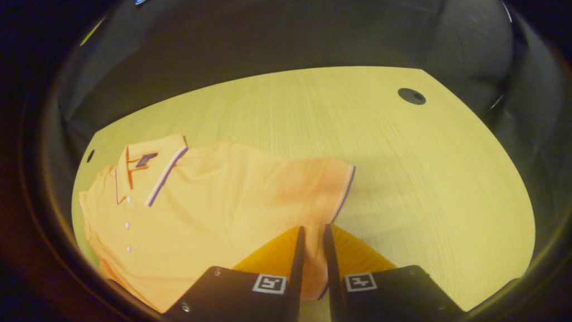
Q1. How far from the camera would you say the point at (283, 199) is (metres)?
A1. 0.170 metres.

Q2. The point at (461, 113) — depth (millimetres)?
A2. 196 millimetres.

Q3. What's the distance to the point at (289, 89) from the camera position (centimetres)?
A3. 30.4 centimetres.

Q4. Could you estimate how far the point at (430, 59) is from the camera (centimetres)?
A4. 26.5 centimetres.

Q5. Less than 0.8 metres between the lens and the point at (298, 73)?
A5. Yes.

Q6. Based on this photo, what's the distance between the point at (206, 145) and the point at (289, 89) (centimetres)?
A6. 18.4 centimetres.

